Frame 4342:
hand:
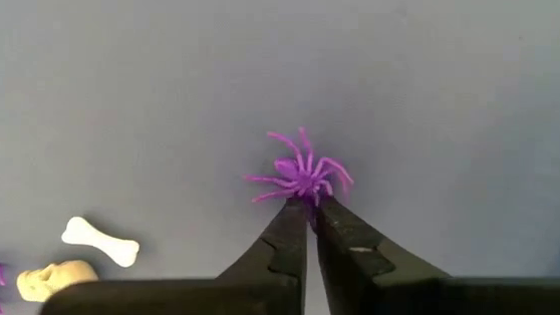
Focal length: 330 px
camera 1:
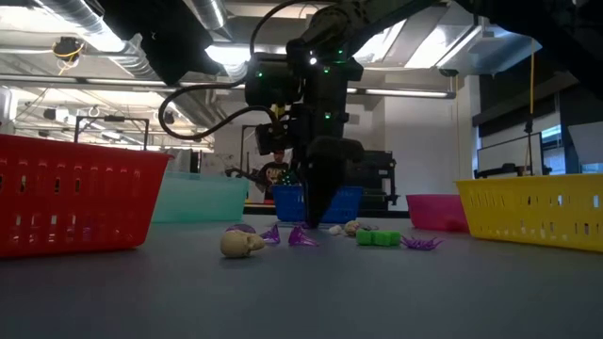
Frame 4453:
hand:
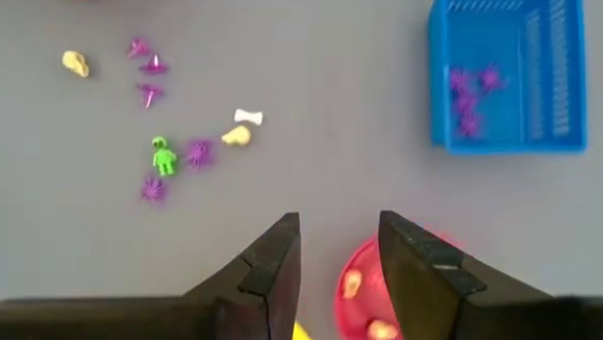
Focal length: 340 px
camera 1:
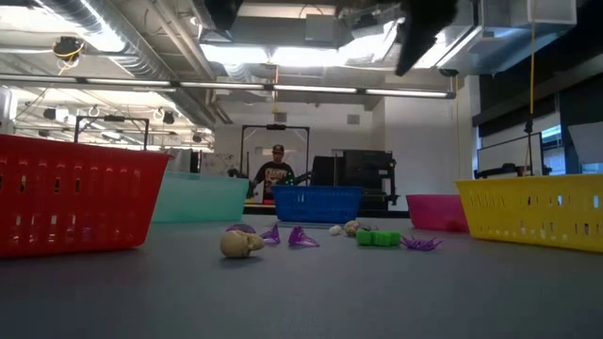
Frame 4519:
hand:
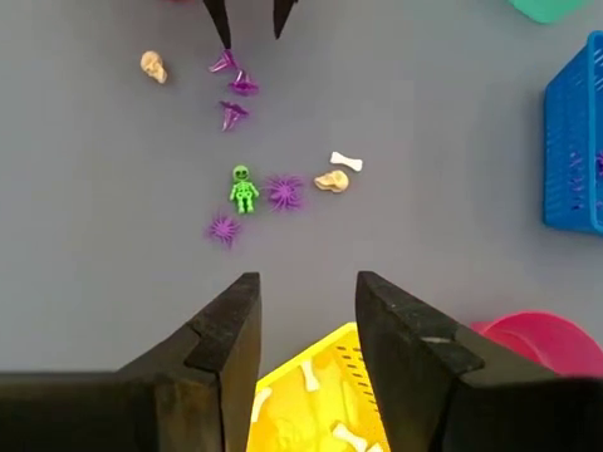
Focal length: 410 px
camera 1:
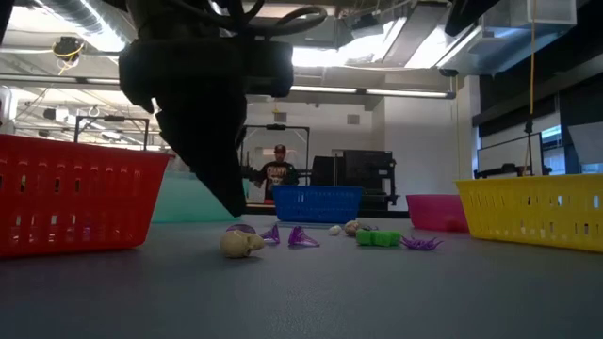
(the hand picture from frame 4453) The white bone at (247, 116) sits 31.0 centimetres from the camera.
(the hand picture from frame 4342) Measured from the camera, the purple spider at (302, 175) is 10.6 centimetres away.
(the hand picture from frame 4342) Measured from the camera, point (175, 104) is 10.1 centimetres away.
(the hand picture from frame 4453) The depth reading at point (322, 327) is 30.2 centimetres.
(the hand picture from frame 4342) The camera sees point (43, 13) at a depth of 9.4 centimetres.
